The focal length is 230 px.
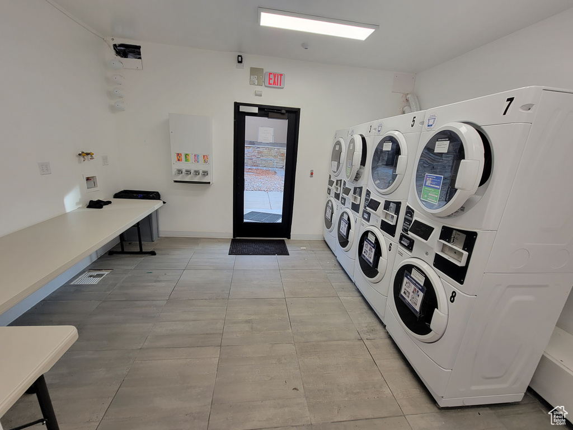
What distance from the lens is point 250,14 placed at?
7.71ft

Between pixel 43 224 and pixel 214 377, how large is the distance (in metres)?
2.21

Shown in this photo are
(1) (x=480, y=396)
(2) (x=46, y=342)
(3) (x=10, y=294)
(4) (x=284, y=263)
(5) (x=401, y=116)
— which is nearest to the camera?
(2) (x=46, y=342)

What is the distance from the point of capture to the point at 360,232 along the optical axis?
271cm

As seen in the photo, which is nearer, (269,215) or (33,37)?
(33,37)

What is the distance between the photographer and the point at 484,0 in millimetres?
1888

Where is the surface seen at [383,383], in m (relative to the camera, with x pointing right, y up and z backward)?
(0.71, -1.25, -1.71)

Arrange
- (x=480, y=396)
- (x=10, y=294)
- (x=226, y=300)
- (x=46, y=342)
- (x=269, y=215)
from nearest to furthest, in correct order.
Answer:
(x=46, y=342) < (x=10, y=294) < (x=480, y=396) < (x=226, y=300) < (x=269, y=215)

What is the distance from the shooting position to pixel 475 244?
1273mm

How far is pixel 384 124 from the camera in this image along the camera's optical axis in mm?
2312

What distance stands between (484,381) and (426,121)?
1.81 meters

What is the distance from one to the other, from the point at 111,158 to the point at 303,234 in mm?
3244

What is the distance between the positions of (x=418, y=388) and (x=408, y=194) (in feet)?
4.76

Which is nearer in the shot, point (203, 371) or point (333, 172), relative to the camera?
point (203, 371)

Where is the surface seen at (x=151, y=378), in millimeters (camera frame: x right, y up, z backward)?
(-962, -1161, -1649)

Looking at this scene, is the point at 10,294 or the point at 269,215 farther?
the point at 269,215

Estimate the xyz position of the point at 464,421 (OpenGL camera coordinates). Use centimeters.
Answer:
(116, -134, -150)

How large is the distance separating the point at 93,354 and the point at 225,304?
1.08 meters

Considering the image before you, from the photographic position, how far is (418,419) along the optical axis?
150 centimetres

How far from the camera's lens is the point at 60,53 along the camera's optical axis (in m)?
2.44

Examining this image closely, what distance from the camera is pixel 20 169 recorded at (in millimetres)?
2057

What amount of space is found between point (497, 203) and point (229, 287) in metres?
2.52

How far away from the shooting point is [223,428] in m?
1.38
